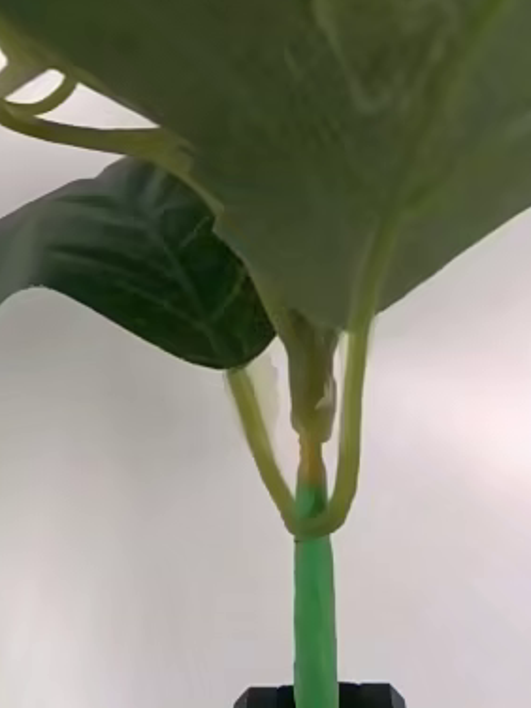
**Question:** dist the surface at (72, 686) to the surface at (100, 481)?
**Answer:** 5.6 centimetres

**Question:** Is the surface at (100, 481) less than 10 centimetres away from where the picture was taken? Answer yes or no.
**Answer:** no

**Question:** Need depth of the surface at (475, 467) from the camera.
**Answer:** 22.0 centimetres

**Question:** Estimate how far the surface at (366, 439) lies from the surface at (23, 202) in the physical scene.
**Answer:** 13.3 centimetres

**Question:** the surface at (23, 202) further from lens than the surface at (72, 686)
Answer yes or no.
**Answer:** yes

